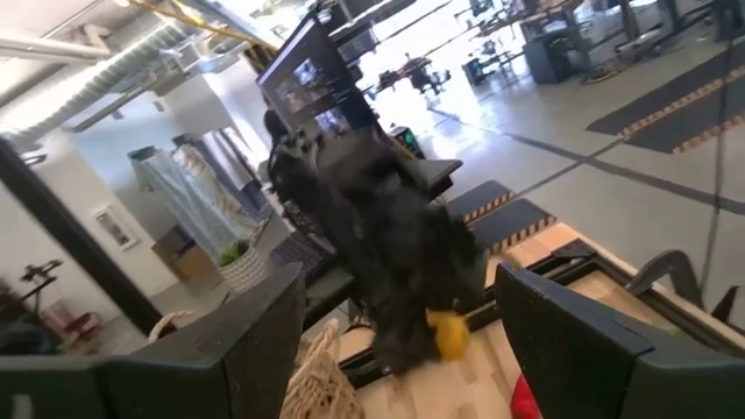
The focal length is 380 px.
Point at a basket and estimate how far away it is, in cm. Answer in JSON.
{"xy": [247, 271], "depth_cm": 121.4}
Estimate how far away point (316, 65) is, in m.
1.00
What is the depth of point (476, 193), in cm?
319.1
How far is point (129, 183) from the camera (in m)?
4.85
